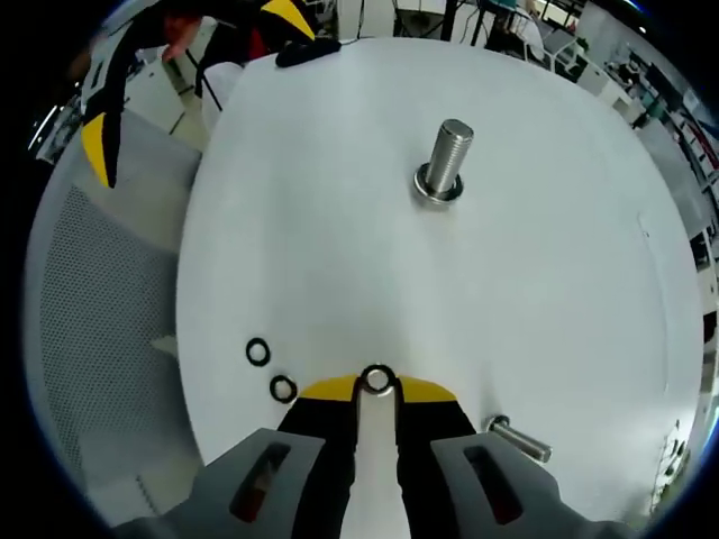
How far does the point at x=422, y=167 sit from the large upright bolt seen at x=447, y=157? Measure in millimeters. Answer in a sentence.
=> Measured in 3D, the distance from the large upright bolt seen at x=447, y=157 to the point at x=422, y=167 is 35 mm.
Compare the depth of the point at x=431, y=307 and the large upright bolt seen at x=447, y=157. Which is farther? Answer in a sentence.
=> Seen from the camera, of the point at x=431, y=307 and the large upright bolt seen at x=447, y=157 the further one is the point at x=431, y=307.
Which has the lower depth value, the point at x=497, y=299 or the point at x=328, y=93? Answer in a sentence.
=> In the comparison between the point at x=497, y=299 and the point at x=328, y=93, the closer to the camera is the point at x=497, y=299.
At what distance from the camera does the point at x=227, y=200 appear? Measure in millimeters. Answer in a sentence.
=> The z-distance from the camera to the point at x=227, y=200 is 166 mm.
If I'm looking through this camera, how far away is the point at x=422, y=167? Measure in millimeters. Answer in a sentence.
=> The photo places the point at x=422, y=167 at a depth of 149 mm.
